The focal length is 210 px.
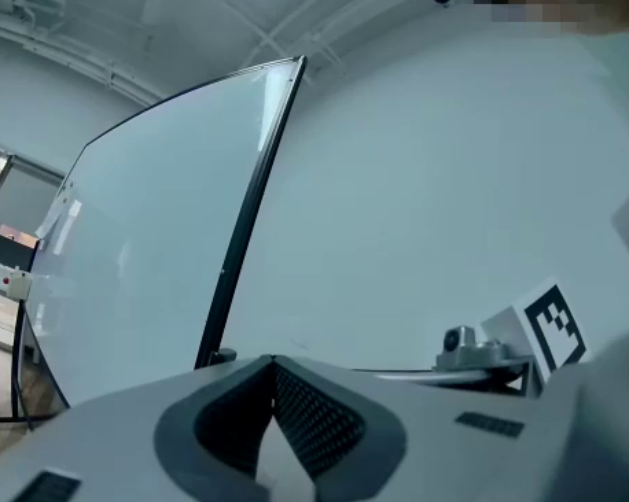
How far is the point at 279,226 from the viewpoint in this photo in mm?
1263

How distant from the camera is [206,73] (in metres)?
1.882

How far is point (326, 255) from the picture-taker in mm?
971

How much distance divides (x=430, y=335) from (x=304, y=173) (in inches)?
43.98

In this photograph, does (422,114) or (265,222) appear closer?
(422,114)

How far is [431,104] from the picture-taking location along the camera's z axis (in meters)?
0.881

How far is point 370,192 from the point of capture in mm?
947

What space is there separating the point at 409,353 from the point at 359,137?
108.1cm

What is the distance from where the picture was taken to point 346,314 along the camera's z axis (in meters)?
0.807

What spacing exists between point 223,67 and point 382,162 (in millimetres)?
2402

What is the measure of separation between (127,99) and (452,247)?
9.999ft

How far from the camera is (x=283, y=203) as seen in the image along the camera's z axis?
52.22 inches

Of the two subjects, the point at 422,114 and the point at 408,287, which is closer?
the point at 408,287

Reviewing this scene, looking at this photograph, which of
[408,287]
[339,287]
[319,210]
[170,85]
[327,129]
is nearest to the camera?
[408,287]

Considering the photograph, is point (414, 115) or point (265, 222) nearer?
point (414, 115)

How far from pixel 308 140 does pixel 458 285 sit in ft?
4.277

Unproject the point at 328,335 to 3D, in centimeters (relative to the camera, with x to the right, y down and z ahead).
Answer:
(6.6, 34.0, 81.5)

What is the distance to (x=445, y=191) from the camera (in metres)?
0.737

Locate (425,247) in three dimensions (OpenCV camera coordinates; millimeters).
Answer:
(394, -12, 724)

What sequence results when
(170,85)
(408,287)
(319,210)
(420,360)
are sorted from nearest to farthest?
1. (420,360)
2. (408,287)
3. (319,210)
4. (170,85)

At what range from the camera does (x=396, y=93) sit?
1.049m

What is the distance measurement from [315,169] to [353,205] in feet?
1.417

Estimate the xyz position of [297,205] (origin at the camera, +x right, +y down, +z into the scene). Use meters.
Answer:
(-0.099, -0.278, 1.233)
